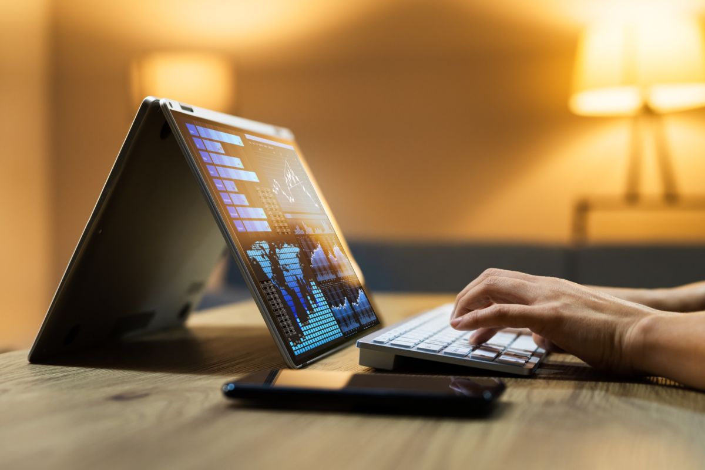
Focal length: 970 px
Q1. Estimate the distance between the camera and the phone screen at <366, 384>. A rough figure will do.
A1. 50 cm

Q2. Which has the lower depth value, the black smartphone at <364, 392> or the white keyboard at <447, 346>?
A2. the black smartphone

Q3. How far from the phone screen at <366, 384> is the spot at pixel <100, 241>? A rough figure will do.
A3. 21 cm

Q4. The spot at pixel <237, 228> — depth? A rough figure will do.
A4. 59 cm

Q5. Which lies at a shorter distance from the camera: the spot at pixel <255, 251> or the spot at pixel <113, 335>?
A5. the spot at pixel <255, 251>

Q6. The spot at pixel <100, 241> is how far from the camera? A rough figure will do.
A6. 61 cm

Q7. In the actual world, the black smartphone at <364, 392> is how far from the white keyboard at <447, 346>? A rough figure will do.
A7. 13 cm

